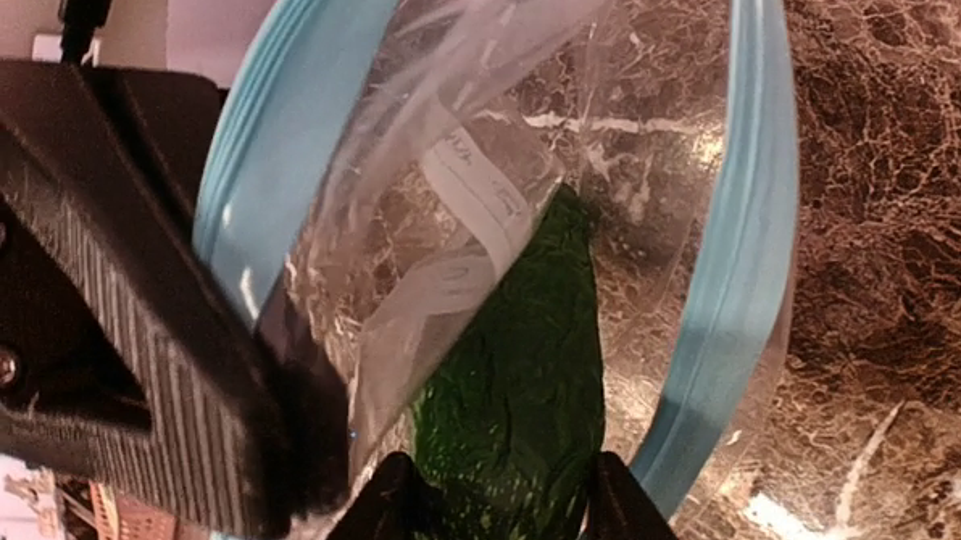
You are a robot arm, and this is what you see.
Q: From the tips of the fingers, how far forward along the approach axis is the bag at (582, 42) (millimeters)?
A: 196 mm
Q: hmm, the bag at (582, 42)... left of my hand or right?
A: right
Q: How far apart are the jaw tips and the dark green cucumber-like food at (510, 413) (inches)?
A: 0.7 in
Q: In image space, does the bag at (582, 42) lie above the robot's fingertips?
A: yes
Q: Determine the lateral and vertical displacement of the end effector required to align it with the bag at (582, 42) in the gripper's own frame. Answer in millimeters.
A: right by 37 mm; up by 45 mm
